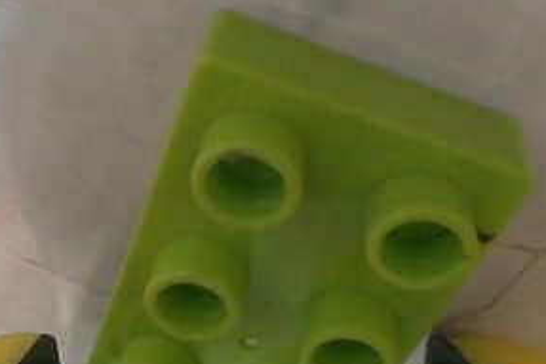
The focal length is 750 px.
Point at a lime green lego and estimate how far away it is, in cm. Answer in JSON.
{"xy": [331, 193], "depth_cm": 6.8}
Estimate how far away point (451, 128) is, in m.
0.07
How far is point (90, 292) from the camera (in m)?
0.09
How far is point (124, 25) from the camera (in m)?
0.07
